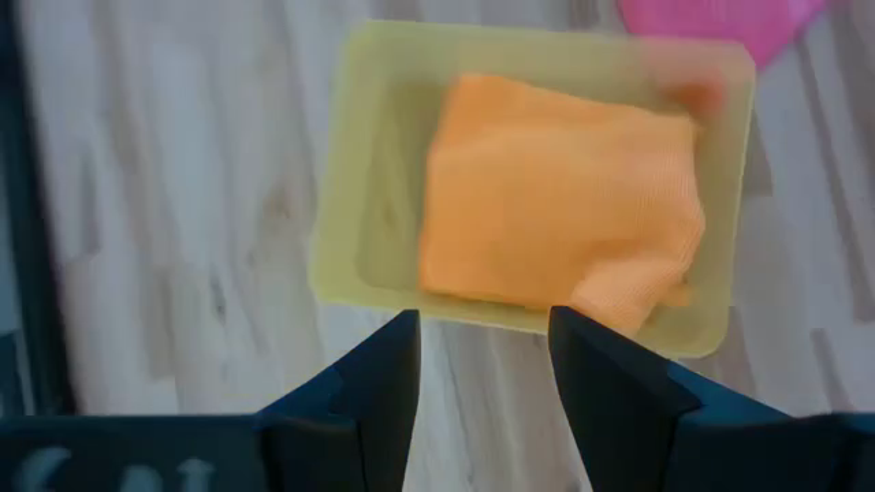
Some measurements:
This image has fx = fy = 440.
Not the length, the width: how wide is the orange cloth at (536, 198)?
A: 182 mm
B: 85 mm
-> A
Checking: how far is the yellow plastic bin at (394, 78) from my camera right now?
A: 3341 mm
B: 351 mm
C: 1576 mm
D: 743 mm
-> B
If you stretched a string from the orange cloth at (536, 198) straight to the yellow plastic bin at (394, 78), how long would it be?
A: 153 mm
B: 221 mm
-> A
